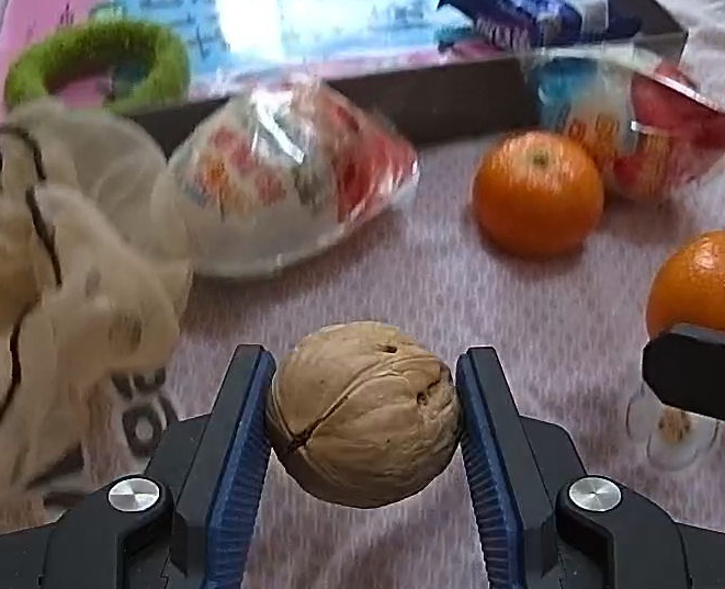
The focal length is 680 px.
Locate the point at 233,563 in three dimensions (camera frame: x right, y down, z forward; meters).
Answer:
(-0.017, 0.036, 0.085)

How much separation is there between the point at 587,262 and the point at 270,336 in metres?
0.10

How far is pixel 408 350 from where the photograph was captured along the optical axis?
0.11 meters

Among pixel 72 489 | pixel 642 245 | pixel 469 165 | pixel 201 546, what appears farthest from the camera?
pixel 469 165

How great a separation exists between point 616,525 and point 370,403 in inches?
1.67

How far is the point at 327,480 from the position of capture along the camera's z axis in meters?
0.10

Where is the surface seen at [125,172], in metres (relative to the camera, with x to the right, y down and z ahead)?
(-0.061, -0.030, 0.163)

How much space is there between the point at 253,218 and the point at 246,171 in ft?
0.04

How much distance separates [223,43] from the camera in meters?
0.27

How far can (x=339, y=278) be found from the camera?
0.650ft

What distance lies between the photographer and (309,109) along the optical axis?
7.05 inches

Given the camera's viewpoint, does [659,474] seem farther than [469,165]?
No

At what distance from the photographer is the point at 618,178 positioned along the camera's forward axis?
0.21m

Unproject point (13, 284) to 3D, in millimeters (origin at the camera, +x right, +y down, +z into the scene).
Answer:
(-89, 0, 157)

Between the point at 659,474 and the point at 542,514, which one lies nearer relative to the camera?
the point at 542,514

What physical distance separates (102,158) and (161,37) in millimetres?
107

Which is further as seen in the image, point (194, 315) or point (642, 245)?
point (642, 245)

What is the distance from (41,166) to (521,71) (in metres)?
0.17

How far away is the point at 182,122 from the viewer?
0.21 meters

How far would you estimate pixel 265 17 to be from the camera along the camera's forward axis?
0.951ft

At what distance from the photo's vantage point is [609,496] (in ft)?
0.27

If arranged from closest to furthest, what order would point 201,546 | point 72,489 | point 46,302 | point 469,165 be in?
point 201,546
point 46,302
point 72,489
point 469,165

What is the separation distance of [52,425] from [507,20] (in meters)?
0.24
